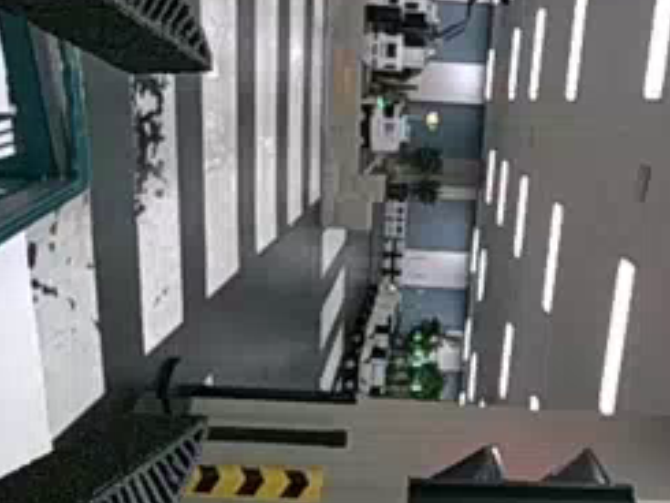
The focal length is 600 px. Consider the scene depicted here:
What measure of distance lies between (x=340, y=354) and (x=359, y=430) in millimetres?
5824

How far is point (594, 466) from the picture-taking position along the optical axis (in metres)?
1.92

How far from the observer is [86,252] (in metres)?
2.22

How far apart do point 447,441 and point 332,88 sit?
15.726ft

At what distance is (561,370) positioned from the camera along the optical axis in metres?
5.64

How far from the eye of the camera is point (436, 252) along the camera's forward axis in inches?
564.66

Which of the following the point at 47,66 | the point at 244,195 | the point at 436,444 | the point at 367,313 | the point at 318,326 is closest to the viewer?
the point at 47,66

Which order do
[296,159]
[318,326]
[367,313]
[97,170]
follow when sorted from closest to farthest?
[97,170]
[296,159]
[318,326]
[367,313]

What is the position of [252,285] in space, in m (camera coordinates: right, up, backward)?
(-0.542, -0.234, -4.240)

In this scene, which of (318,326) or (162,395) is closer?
(162,395)

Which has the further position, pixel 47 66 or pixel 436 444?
pixel 436 444

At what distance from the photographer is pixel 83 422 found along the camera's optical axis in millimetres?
2288

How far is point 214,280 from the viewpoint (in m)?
3.51

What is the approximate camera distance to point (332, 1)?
6347 millimetres

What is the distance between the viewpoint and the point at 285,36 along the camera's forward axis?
4.64m

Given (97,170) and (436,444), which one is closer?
(97,170)

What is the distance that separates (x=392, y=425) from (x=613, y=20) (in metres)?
3.91

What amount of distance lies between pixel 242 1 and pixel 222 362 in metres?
2.16

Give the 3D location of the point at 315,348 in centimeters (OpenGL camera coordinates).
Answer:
(-18.9, -110.9, -692.6)

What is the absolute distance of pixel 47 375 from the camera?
205.8cm

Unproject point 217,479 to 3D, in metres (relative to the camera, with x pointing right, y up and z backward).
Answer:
(-0.485, -0.973, -2.643)

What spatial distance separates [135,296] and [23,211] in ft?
7.43

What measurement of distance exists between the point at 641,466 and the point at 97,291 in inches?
96.80
